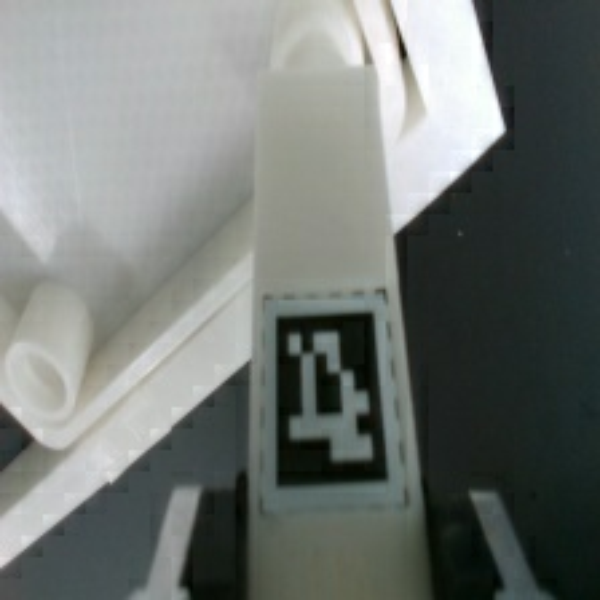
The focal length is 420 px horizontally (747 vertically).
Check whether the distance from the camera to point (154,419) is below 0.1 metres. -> no
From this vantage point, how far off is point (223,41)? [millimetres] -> 166 millimetres
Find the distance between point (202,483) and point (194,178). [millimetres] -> 140 millimetres
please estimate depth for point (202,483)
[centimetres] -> 28.5 centimetres
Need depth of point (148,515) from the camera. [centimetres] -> 30.2 centimetres
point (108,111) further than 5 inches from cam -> yes
